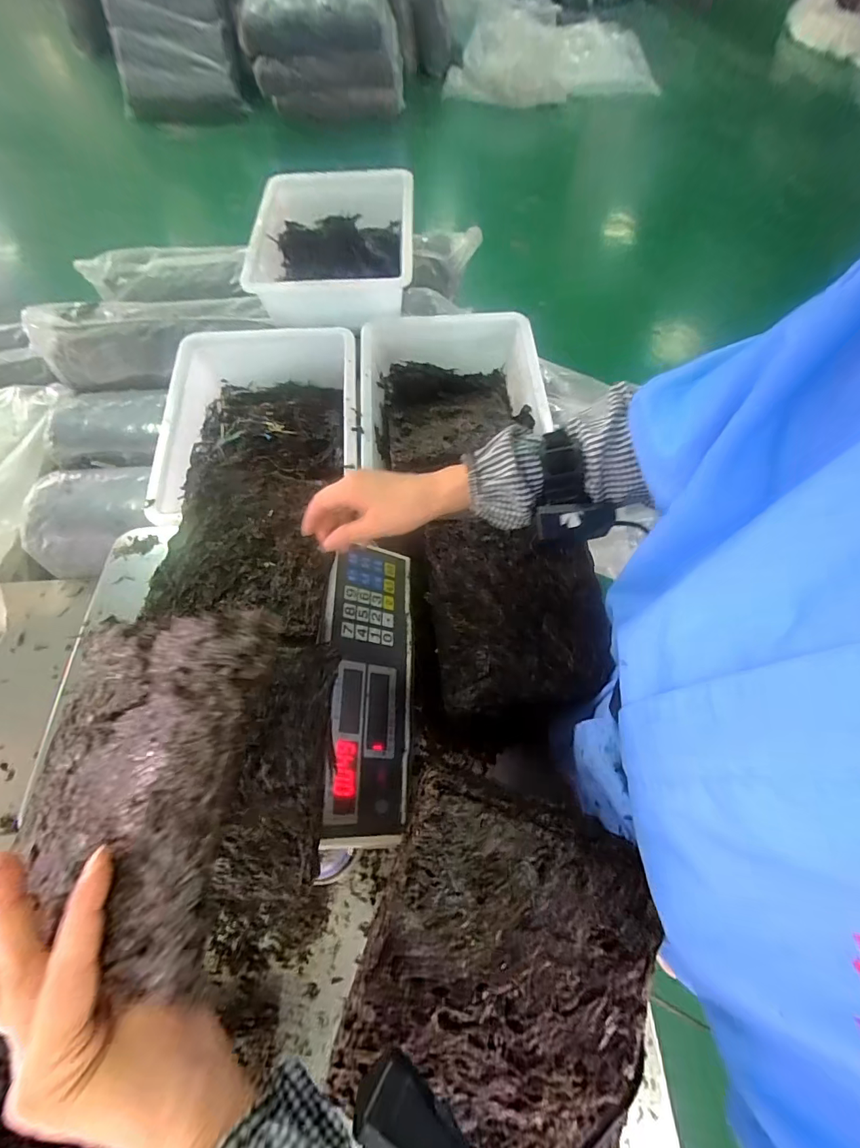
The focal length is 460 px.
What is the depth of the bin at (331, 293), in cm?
86.5
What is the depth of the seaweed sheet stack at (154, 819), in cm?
25.2
